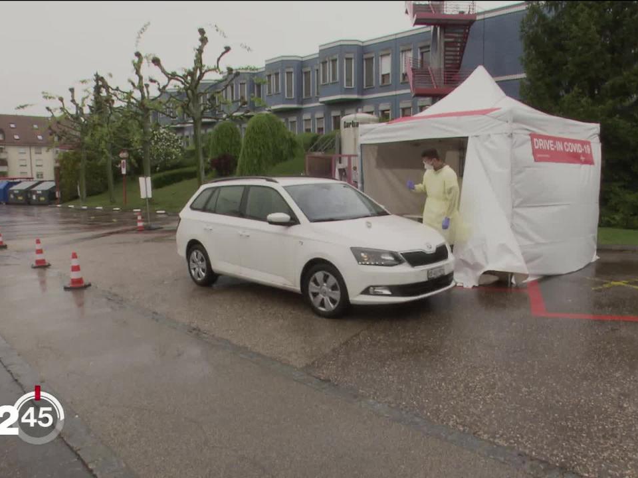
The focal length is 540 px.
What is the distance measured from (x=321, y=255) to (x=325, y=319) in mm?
786

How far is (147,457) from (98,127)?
31.1m

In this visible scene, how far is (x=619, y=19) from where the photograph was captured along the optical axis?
14.9 m

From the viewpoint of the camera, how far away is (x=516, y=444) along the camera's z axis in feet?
11.5

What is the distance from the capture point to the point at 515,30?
25711 millimetres

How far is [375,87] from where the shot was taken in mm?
37534

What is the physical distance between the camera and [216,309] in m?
7.38

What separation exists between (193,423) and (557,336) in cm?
389

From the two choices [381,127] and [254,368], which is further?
[381,127]

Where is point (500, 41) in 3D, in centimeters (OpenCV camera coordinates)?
(892, -974, 2628)

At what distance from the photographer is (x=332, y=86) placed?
3953 centimetres

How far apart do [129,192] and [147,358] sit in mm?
42854

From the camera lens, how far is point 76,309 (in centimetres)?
769

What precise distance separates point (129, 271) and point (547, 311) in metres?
7.47

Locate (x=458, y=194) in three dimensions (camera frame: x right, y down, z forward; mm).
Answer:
(2198, -705, 8421)

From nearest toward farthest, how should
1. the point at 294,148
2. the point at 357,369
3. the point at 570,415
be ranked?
the point at 570,415 < the point at 357,369 < the point at 294,148

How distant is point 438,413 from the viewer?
4.01 metres

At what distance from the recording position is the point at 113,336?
6318 mm

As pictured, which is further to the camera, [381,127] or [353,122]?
[353,122]

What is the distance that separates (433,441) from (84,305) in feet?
19.6

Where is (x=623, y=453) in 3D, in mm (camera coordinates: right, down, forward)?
(1947, 1375, 3356)

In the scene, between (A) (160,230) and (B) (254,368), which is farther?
(A) (160,230)

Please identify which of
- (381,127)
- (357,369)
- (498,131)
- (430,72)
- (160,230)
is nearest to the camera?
(357,369)
